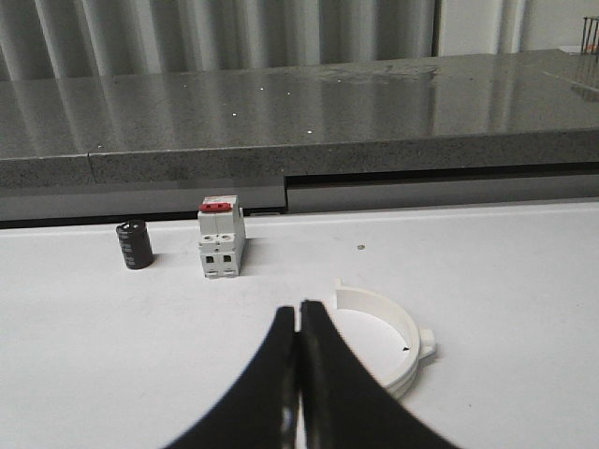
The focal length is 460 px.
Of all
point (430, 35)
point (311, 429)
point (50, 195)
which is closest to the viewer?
point (311, 429)

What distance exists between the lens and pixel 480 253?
483 mm

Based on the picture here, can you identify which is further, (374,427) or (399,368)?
(399,368)

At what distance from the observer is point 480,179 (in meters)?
0.571

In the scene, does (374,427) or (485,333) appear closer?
(374,427)

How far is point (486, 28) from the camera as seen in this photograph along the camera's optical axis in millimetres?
1043

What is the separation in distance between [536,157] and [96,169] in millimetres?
515

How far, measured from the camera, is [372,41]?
1.033 m

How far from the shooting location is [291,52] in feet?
3.563

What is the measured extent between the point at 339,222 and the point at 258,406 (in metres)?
0.497

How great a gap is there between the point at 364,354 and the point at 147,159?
34.2 centimetres

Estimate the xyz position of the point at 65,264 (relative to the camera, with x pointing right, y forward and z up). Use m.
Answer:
(-0.259, 0.520, -0.057)

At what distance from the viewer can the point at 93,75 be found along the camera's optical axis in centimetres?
112.0

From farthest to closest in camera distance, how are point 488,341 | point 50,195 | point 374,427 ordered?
point 50,195 → point 488,341 → point 374,427

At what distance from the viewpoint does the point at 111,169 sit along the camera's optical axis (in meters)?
0.552

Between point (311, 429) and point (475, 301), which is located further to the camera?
point (475, 301)

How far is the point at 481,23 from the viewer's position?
1.039 m

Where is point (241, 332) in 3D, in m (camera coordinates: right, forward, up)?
(-0.048, 0.396, -0.102)

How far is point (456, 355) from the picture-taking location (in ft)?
1.169

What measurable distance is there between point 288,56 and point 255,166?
0.626 metres

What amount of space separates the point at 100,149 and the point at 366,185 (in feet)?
1.079

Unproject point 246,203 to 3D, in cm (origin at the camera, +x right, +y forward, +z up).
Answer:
(-6.4, 59.5, 1.3)

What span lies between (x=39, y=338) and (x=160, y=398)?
14.6 cm
